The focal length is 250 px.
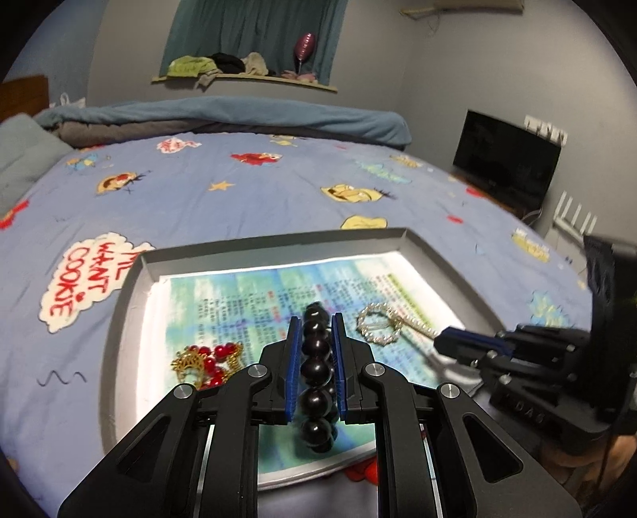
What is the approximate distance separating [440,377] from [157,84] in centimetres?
235.2

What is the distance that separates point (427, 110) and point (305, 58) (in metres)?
1.389

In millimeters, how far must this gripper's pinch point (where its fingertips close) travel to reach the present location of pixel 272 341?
62

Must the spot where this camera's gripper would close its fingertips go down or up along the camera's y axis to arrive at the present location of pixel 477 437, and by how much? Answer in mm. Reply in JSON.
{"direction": "down", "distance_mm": 16}

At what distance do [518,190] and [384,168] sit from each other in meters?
1.034

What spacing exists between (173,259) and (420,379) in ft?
0.771

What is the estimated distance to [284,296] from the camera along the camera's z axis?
215 millimetres

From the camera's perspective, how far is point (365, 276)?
25.2 cm

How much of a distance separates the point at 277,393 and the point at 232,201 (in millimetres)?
341

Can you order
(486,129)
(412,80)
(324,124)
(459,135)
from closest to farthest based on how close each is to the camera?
(324,124) → (486,129) → (459,135) → (412,80)

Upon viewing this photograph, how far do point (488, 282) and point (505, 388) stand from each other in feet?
0.776

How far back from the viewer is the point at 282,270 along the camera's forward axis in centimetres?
24.1

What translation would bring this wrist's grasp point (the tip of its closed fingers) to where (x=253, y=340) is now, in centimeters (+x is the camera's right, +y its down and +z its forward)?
(-4.9, 2.3, 4.3)

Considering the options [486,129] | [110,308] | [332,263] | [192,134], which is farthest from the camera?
[486,129]

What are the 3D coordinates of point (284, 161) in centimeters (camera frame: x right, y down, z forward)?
(-8.5, -25.3, 57.1)

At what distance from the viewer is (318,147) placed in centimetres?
77.5

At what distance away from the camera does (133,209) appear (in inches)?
11.57

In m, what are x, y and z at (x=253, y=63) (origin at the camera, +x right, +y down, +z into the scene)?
(-0.603, -1.835, 1.630)

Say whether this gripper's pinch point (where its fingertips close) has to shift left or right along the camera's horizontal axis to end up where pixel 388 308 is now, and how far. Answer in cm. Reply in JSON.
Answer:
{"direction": "right", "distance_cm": 6.6}

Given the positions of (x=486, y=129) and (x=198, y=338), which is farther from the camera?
(x=486, y=129)

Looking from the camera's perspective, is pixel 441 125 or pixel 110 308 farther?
pixel 441 125

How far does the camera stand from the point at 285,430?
12.1cm

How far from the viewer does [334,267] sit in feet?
0.838

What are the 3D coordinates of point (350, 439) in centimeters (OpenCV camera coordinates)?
(1.9, 10.8, 12.1)

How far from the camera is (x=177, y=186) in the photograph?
0.378 metres

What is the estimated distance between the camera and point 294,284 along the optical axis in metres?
0.229

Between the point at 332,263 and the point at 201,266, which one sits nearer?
the point at 201,266
